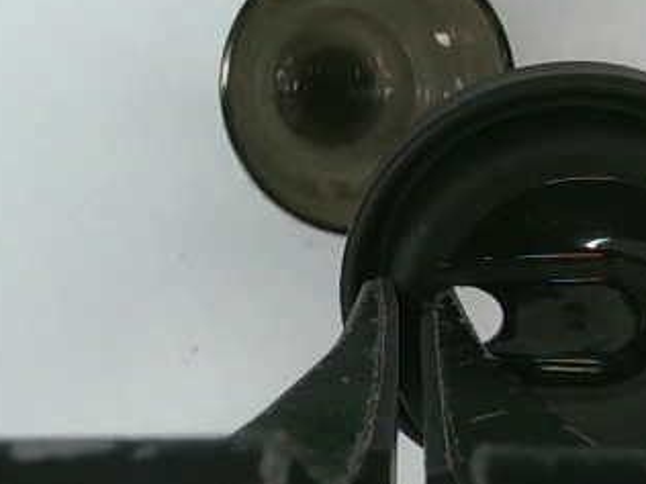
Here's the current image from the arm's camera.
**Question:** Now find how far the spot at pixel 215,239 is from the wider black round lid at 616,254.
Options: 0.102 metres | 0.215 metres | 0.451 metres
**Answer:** 0.215 metres

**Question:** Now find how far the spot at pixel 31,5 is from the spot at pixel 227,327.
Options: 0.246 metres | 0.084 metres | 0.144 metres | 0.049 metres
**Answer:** 0.144 metres

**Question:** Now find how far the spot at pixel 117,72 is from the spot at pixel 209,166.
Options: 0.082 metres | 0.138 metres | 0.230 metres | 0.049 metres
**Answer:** 0.049 metres

